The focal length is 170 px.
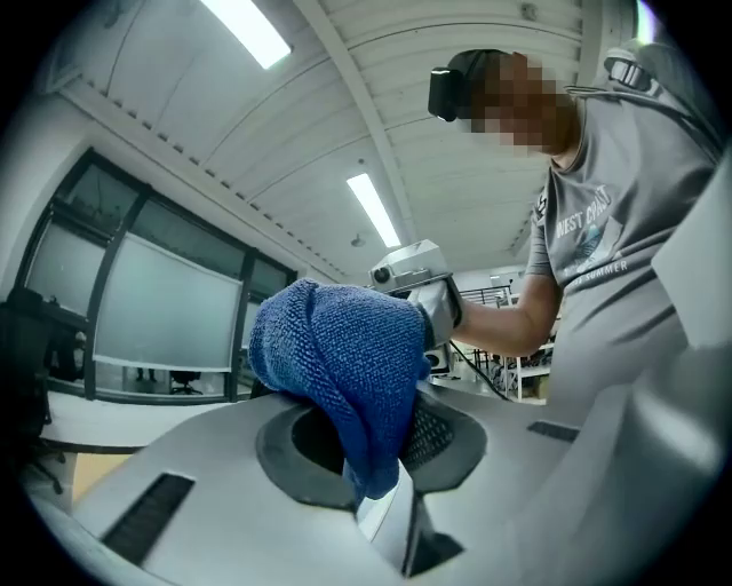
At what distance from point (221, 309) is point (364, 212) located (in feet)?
7.860

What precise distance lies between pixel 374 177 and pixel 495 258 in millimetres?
3011

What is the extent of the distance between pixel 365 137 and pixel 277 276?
8.729 ft

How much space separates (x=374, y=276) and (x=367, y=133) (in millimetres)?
1786

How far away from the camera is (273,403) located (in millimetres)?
74

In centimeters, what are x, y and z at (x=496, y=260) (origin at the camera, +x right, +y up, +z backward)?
(269.3, 72.3, -314.2)

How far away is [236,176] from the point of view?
1.515 meters

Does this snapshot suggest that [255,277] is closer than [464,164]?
No

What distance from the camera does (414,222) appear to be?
8.056 feet

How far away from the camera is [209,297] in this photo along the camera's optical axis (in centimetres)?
181.5

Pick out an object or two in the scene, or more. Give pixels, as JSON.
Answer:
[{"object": "blue cloth", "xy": [342, 355]}]

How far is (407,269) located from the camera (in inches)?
7.61

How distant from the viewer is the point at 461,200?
1968mm

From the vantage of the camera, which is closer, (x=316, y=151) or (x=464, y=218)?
(x=316, y=151)

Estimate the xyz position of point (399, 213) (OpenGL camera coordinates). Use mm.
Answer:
(429, 1139, -2281)

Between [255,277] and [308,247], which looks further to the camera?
[308,247]

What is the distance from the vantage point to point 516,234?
2.443m

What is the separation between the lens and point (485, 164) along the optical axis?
1406 mm
